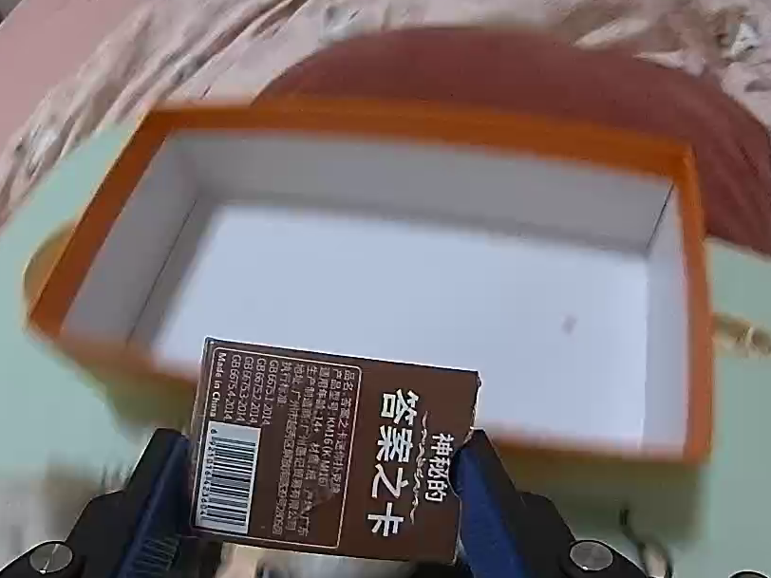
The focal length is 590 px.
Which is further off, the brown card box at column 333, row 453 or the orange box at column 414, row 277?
the orange box
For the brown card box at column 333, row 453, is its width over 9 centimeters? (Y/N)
N
